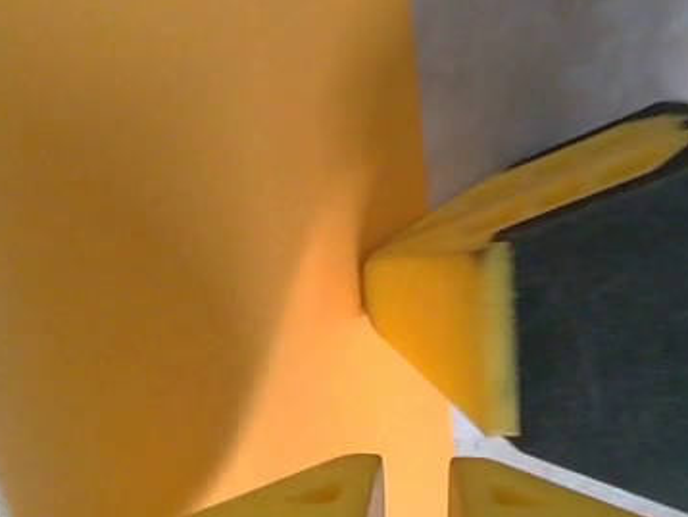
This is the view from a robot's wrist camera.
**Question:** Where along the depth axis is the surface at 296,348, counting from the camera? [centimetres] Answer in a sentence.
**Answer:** The depth of the surface at 296,348 is 14.1 cm.

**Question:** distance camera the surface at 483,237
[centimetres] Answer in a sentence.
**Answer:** The depth of the surface at 483,237 is 11.5 cm.

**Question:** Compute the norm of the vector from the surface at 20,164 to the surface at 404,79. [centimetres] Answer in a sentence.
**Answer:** The surface at 20,164 and the surface at 404,79 are 6.8 cm apart.

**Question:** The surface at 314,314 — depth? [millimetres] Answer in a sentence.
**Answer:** Relative to the camera, the surface at 314,314 sits at a depth of 141 mm.

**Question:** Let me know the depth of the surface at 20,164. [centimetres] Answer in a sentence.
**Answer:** From the lens, the surface at 20,164 is about 10.7 cm away.

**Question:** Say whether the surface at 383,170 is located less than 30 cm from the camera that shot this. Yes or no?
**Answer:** yes

